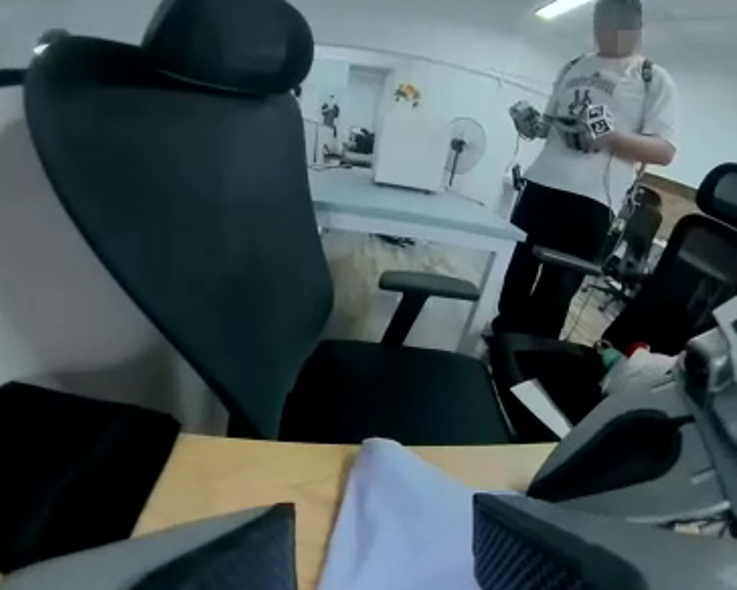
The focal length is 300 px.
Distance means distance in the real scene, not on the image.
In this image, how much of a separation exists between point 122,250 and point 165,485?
169mm

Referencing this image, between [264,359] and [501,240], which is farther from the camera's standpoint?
[501,240]

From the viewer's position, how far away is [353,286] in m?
2.153

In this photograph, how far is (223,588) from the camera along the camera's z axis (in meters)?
0.045

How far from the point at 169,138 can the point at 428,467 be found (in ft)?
1.112

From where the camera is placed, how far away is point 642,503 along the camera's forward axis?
93mm

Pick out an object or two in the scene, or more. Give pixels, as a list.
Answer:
- person [600,144]

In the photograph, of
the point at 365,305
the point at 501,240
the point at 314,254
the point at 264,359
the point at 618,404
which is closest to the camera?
the point at 618,404

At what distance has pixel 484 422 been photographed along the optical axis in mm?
624

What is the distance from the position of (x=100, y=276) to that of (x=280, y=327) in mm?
240

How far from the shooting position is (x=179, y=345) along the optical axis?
0.811 ft

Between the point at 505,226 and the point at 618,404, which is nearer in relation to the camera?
the point at 618,404

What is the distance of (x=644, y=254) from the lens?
2326 mm

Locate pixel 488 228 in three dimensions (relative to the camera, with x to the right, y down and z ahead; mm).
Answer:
(340, -198, 850)

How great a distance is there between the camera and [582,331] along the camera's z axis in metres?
2.326

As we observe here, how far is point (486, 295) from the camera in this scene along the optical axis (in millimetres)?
958

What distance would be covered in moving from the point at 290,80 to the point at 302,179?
0.572 ft

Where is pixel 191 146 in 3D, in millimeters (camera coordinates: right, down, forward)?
(-173, -152, 276)
